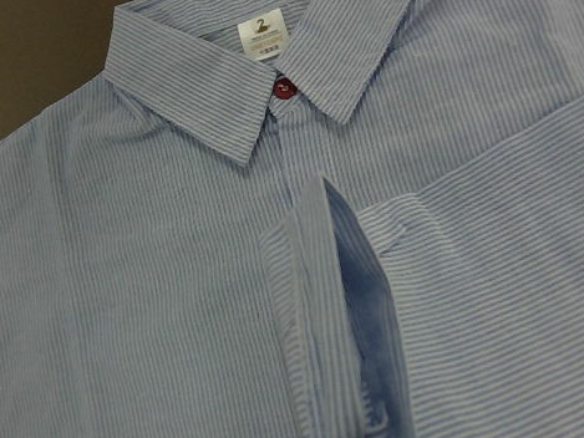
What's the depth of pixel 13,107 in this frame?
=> 350 mm
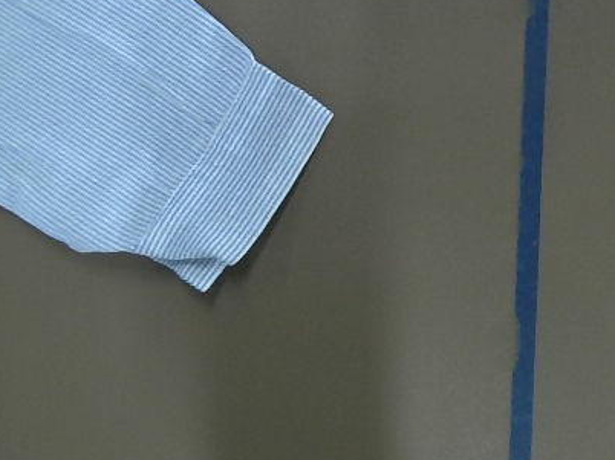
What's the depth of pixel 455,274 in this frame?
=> 321 mm
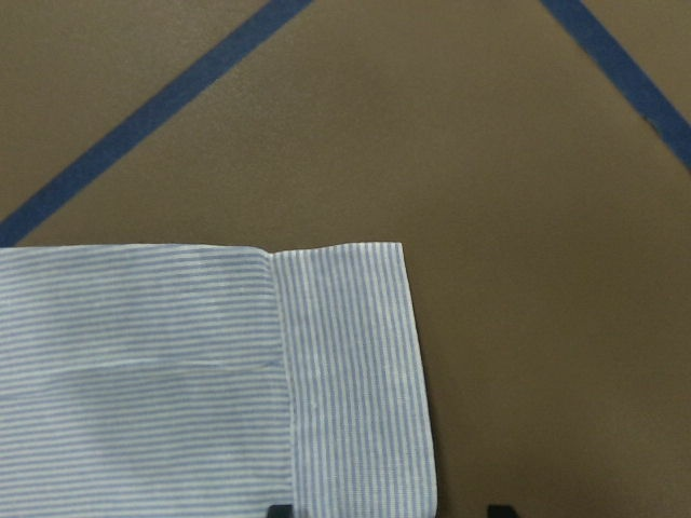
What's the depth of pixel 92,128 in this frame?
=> 179 mm
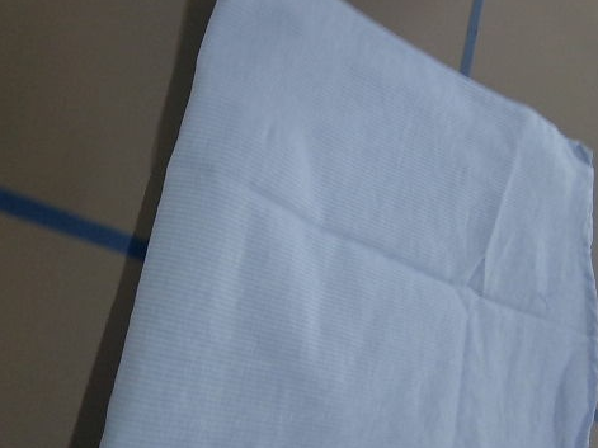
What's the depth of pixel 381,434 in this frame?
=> 303 mm
